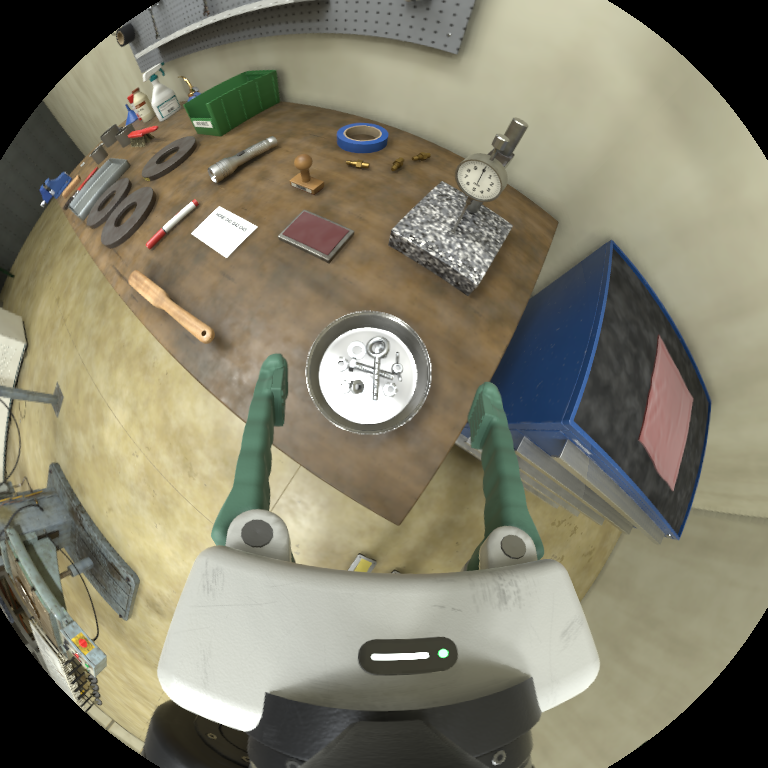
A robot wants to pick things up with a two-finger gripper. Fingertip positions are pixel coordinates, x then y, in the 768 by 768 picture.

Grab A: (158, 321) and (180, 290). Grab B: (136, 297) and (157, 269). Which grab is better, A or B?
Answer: A

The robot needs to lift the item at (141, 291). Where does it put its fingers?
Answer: [[163, 319], [179, 294]]

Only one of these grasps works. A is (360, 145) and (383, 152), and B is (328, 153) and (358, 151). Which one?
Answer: A

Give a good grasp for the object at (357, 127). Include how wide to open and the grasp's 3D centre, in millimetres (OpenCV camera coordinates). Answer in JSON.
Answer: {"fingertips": [[367, 138], [395, 136]], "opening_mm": 67, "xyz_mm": [-6, -555, 422]}

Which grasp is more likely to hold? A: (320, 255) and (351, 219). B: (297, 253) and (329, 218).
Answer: B

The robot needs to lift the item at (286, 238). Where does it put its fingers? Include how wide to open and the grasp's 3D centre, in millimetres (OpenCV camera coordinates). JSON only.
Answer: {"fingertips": [[298, 255], [332, 218]], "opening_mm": 90, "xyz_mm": [-108, -235, 372]}

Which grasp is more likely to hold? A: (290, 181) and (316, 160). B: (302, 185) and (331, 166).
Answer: A

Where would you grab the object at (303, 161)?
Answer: [[289, 171], [318, 164]]

